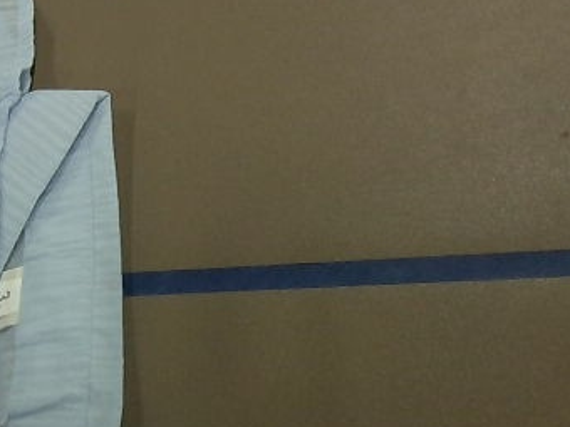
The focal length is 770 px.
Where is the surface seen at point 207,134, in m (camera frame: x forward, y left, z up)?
(0.320, 0.032, 0.033)

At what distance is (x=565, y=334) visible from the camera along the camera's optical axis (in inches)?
10.33

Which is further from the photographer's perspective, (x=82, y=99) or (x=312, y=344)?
(x=82, y=99)

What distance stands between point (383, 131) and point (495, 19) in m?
0.069

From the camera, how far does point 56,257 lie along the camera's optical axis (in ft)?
0.981

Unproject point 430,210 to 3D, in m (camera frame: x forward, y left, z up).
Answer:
(0.290, -0.053, 0.001)

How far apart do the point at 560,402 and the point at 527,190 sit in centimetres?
7.7

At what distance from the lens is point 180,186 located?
1.016 ft

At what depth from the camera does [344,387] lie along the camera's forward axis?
263 millimetres

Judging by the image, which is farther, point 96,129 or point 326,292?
point 96,129

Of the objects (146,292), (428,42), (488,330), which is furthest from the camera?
(428,42)

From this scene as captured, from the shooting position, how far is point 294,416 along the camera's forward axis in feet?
0.855

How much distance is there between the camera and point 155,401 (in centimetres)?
27.0

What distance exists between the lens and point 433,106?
0.312 m

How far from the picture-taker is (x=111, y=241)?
0.299m

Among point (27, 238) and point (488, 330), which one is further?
point (27, 238)

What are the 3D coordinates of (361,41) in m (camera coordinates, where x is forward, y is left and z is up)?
(0.332, -0.032, 0.072)

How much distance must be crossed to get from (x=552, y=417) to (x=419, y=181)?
0.312 ft

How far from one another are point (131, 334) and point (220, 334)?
3.4 cm

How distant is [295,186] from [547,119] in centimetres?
9.7

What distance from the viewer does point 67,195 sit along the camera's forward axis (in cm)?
31.2

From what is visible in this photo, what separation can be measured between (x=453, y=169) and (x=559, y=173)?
3.6 cm

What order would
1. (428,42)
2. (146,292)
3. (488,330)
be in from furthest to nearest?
(428,42) > (146,292) > (488,330)
